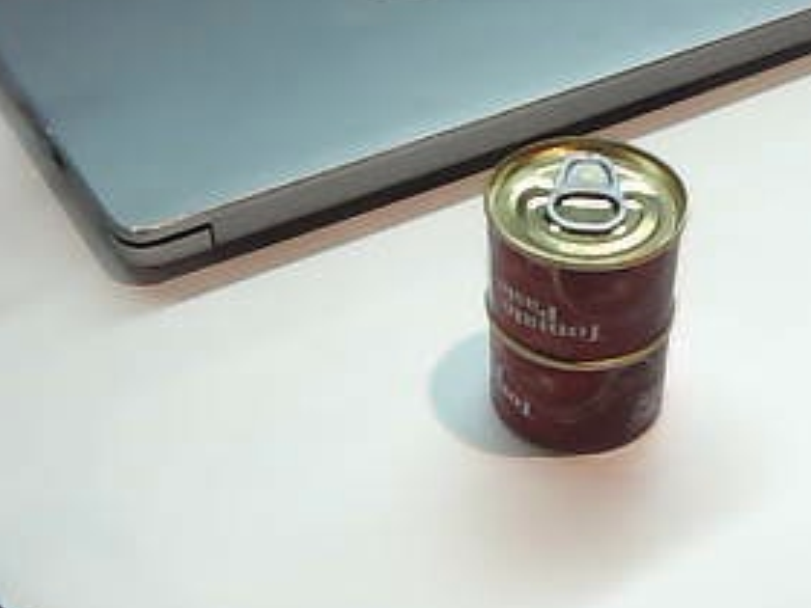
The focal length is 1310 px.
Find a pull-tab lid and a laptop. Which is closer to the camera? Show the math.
Pull-tab lid: pixel (580, 201), depth ≈ 34.9 cm
Laptop: pixel (259, 50), depth ≈ 48.5 cm
Depths: 34.9 < 48.5
Answer: pull-tab lid
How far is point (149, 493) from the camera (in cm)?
36.4
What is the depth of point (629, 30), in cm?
50.5
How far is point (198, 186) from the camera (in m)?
0.426
